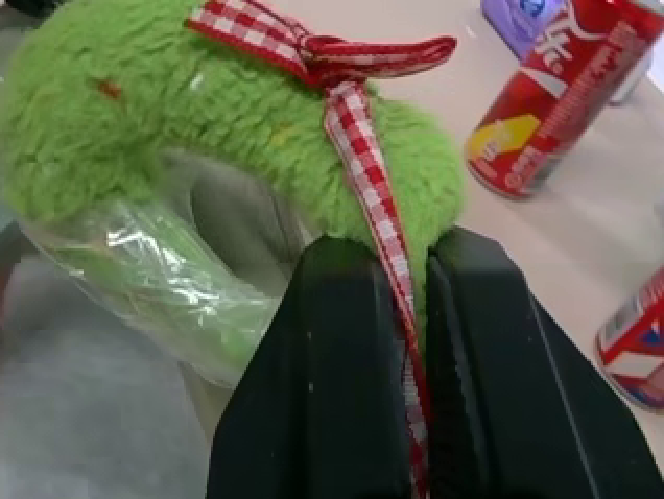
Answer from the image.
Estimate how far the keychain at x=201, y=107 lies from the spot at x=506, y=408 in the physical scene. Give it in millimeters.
about 50 mm

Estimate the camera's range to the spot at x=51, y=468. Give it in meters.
about 0.213 m

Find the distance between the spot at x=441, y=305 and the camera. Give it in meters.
about 0.079 m

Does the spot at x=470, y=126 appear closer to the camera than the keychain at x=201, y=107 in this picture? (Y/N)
N

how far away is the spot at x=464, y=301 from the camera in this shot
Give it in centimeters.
about 7.8 cm

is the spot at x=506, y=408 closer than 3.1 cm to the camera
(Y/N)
N

